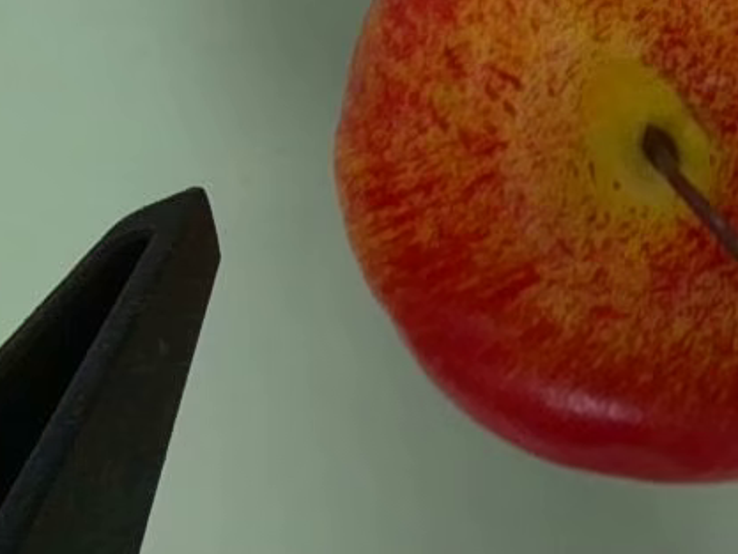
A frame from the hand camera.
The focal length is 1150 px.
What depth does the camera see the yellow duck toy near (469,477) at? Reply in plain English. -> I can't find the yellow duck toy in this picture.
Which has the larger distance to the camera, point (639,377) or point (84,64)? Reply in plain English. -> Point (84,64).
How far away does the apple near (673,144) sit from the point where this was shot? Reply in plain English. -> Estimated at 117 mm.
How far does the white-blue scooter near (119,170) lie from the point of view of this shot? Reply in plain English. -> I don't see any white-blue scooter in this image.
